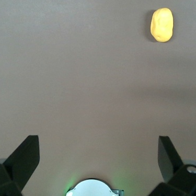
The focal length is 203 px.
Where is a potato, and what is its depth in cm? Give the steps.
Position in the image: (162, 24)
Opposite edges: (161, 8), (161, 42)
Size in the image = 42 − 8 = 34 px
True size ≈ 8.7 cm
Distance = focal length × true size ÷ size in the image = 203 × 8.7 ÷ 34 = 51.9 cm
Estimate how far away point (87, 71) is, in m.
0.597
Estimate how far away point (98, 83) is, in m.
0.603
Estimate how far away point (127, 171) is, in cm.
65.4
